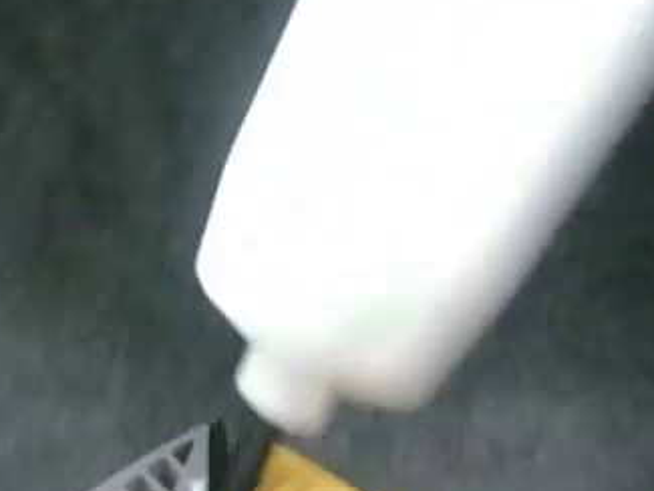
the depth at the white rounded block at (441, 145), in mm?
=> 84 mm
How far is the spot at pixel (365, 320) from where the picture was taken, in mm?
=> 87 mm
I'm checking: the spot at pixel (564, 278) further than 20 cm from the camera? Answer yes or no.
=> no
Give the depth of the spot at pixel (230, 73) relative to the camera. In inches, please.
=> 4.8 in
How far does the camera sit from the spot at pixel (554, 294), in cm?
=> 12.6 cm
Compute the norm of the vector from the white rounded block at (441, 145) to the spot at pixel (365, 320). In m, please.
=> 0.018 m
